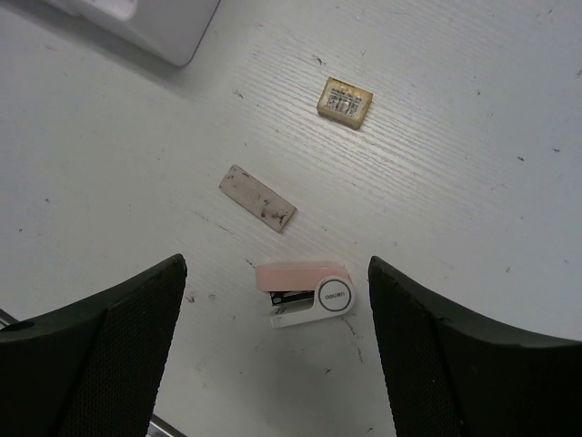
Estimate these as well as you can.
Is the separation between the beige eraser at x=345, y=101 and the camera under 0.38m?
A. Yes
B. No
A
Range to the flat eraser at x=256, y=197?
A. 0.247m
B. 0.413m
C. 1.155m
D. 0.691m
A
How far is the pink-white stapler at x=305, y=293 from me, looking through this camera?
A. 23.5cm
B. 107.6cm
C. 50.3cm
A
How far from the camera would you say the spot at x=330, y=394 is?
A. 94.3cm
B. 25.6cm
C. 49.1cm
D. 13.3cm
B
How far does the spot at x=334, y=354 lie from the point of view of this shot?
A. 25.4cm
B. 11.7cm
A
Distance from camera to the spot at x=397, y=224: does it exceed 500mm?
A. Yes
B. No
B
